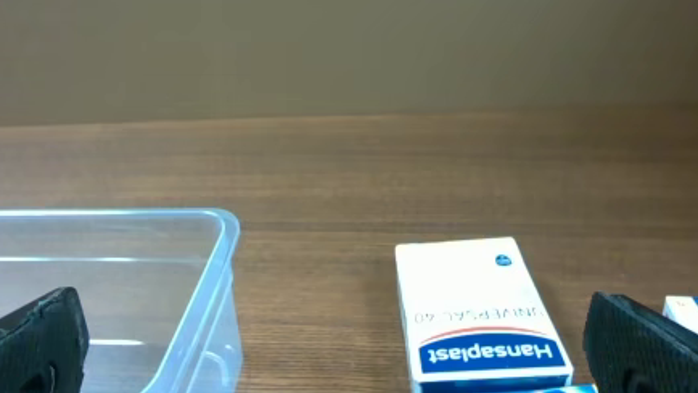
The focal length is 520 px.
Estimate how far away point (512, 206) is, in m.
0.448
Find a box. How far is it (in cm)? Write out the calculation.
Pixel: (480, 335)
Edge pixels: (403, 332), (547, 315)
Span in the image = √((547 − 403)² + (332 − 315)²) = 145 px
True span ≈ 8.0 cm
Depth = focal length × true span ÷ span in the image = 520 × 8.0 ÷ 145 = 28.7 cm
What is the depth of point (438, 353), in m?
0.271
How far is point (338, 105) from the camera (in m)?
0.637
